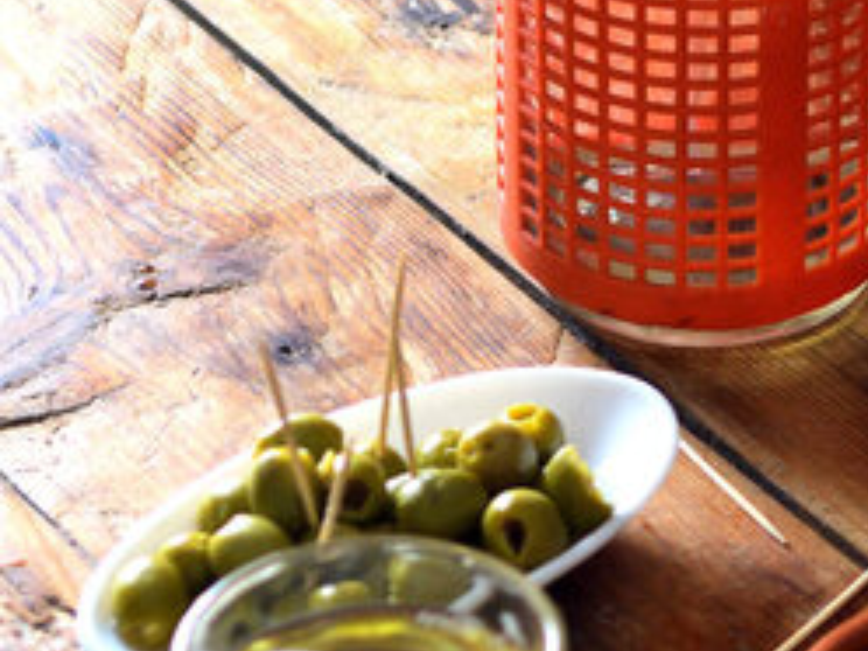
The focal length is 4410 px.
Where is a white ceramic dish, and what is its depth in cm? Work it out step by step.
Position in the image: (463, 400)
Edges: (85, 589), (666, 400)
Span in pixels = sqrt((666 - 85)^2 + (589 - 400)^2) = 611 px
Actual span ≈ 14.2 cm
Depth = focal length * actual span / span in pixels = 4410 * 14.2 / 611 = 102.5 cm
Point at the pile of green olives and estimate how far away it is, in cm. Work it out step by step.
Position in the image: (376, 491)
Edges: (113, 582), (582, 460)
Span in pixels = sqrt((582 - 113)^2 + (582 - 460)^2) = 485 px
Actual span ≈ 10.7 cm
Depth = focal length * actual span / span in pixels = 4410 * 10.7 / 485 = 97.3 cm
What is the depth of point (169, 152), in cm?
114.5
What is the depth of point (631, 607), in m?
0.990
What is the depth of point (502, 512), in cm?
97.4
